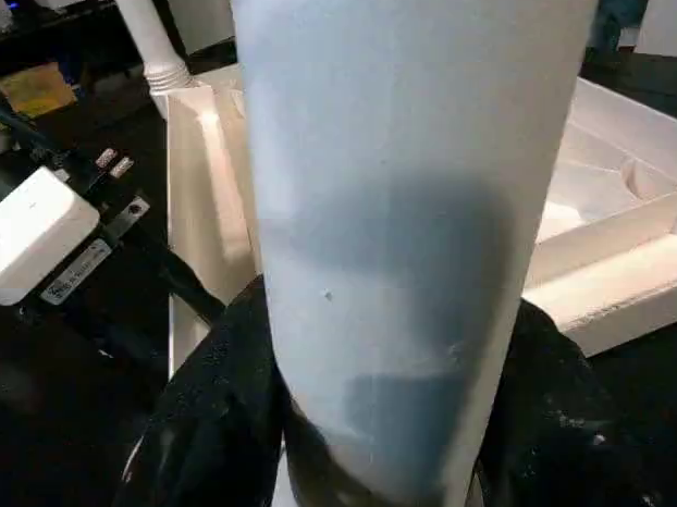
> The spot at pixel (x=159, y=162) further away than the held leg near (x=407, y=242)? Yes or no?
Yes.
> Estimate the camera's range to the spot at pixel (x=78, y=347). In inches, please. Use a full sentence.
The spot at pixel (x=78, y=347) sits 11.2 in from the camera.
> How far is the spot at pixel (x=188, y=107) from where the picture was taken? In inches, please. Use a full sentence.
Looking through the camera, the spot at pixel (x=188, y=107) is about 19.2 in away.
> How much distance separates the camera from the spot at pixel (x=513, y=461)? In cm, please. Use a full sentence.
The spot at pixel (x=513, y=461) lies at roughly 6.3 cm from the camera.
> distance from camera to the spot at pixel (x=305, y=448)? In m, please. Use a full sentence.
The depth of the spot at pixel (x=305, y=448) is 0.073 m.
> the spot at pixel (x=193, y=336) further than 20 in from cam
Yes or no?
No.
